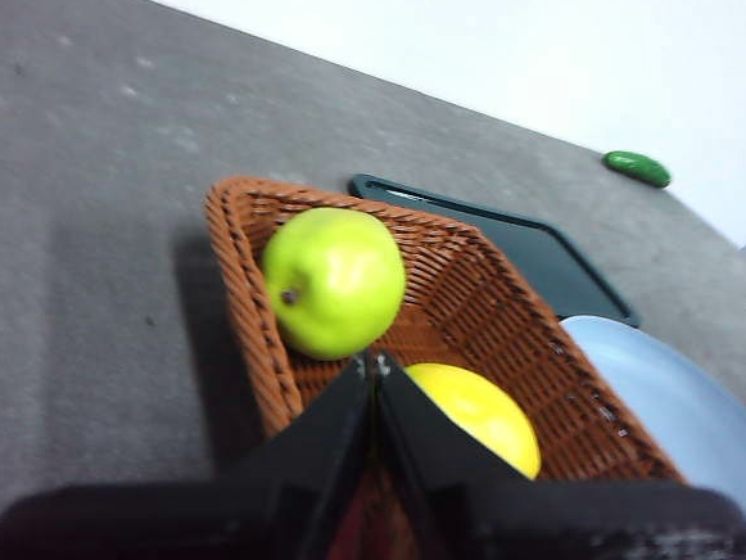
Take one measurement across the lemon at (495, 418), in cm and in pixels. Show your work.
True span ~ 6.2 cm
Opposite edges: (422, 363), (540, 453)
Apparent span = sqrt((540 - 422)**2 + (453 - 363)**2) = 148 px
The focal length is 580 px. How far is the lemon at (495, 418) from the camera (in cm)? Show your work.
Distance = focal length * true span / apparent span = 580 * 6.2 / 148 = 24.3 cm
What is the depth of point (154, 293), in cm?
30.3
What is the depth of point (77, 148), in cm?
37.6
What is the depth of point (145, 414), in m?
0.245
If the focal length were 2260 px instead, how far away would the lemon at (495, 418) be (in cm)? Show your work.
Distance = focal length * true span / apparent span = 2260 * 6.2 / 148 = 94.7 cm
